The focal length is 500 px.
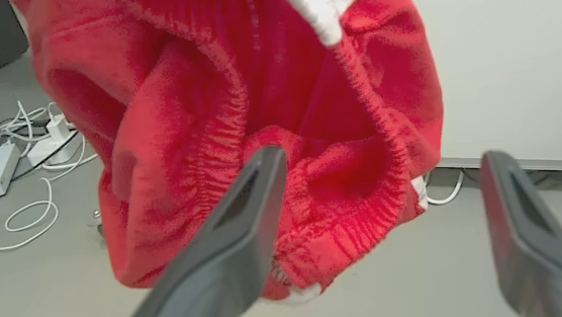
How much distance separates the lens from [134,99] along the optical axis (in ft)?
0.456

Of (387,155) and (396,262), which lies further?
(396,262)

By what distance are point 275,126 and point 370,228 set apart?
4.1 centimetres

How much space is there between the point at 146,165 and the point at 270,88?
0.038 m

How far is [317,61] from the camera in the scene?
0.446 ft

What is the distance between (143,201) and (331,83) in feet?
0.194

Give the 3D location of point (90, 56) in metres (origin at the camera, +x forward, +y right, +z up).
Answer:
(0.137, -0.048, 0.026)

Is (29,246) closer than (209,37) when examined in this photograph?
No

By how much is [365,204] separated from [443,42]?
62.7cm

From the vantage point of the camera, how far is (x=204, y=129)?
0.137 meters

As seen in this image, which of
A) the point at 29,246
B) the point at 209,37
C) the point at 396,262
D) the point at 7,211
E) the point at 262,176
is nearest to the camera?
the point at 262,176

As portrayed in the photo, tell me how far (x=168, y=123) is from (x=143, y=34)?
0.077 feet

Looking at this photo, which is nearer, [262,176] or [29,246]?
[262,176]

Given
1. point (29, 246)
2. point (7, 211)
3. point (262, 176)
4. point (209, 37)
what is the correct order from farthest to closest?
1. point (7, 211)
2. point (29, 246)
3. point (209, 37)
4. point (262, 176)

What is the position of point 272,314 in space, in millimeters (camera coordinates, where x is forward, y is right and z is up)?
(745, -11, -227)

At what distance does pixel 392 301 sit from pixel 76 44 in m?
0.651

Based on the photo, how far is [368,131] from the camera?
0.462 feet

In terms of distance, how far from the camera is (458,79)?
727mm

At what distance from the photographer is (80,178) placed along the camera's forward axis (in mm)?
1229

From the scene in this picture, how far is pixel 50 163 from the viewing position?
1.323 metres

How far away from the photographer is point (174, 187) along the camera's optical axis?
0.456ft

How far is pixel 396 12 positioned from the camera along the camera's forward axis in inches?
5.58

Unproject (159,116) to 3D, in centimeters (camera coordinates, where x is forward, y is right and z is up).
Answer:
(13.6, -3.1, 1.1)
